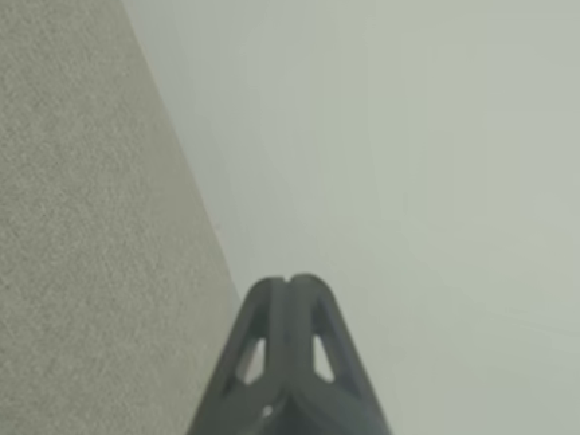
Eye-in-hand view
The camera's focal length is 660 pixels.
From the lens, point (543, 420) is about 83.4 cm away.
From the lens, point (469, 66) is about 59.7 cm away.
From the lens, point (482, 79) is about 60.4 cm away.
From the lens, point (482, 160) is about 64.5 cm away.
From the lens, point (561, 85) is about 60.2 cm away.
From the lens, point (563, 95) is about 60.6 cm away.
